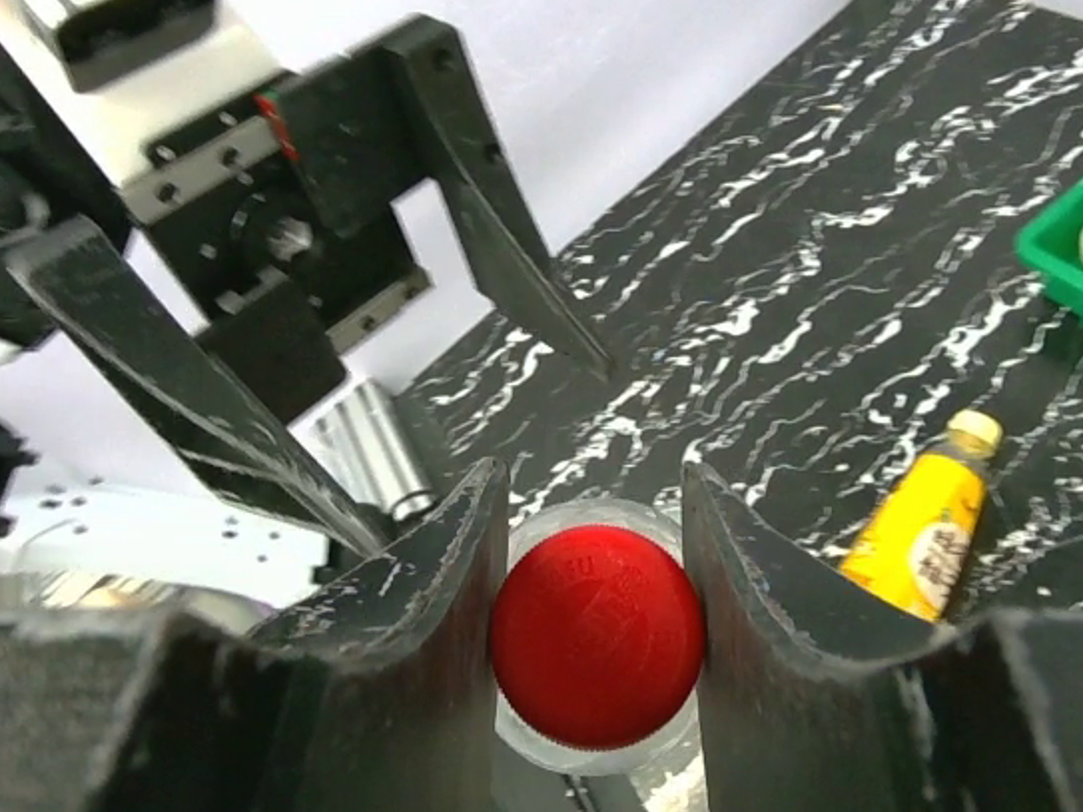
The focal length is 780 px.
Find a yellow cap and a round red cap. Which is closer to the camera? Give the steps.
Yellow cap: at (970, 421), depth ≈ 52.4 cm
Round red cap: at (597, 639), depth ≈ 10.7 cm
Depths: 10.7 < 52.4
Closer to the camera: round red cap
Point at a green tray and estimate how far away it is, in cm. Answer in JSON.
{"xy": [1050, 240], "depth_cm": 54.6}
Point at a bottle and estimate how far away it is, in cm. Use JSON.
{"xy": [908, 555], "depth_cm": 47.3}
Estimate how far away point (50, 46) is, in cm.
18.8
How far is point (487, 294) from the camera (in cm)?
29.6
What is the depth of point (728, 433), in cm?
64.5
